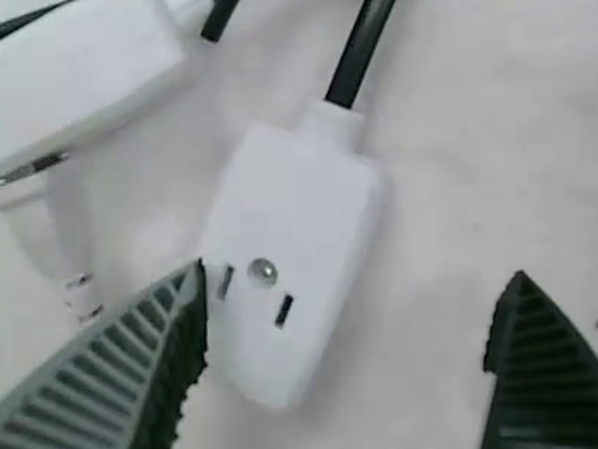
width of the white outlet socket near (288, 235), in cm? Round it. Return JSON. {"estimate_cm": 3}
